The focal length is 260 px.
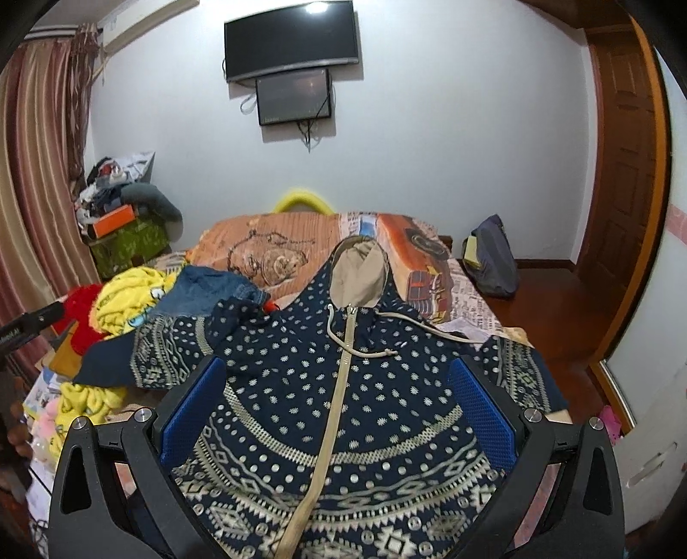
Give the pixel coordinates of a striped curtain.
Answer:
(30, 184)

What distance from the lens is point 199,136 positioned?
4.130 feet

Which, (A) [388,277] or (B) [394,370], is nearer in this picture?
(B) [394,370]

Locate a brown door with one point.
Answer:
(622, 163)

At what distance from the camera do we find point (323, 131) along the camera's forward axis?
124.9 cm

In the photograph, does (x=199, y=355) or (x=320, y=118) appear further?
(x=320, y=118)

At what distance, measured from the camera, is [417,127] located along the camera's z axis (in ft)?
3.92

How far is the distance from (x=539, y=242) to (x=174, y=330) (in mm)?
2075

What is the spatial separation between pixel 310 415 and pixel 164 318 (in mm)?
315

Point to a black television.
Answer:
(292, 38)

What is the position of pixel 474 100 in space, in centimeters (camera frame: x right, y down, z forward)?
(78.4, -103.2, 105.5)

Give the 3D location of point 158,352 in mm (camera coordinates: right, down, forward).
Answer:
(-284, 107, 349)

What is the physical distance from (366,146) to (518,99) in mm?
1032

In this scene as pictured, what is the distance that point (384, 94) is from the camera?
1.11 meters

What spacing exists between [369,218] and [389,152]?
2.399 feet

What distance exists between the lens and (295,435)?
0.27m

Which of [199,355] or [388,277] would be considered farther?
[388,277]

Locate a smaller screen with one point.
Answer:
[294,102]

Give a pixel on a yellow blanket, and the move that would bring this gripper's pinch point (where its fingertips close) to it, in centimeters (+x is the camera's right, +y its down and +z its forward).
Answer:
[128,296], offset (-51.1, -1.0, 38.3)

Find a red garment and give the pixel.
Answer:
[81,310]

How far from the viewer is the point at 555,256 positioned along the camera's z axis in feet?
4.88

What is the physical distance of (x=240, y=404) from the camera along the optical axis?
0.31 m

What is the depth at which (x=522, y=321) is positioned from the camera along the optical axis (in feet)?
3.71
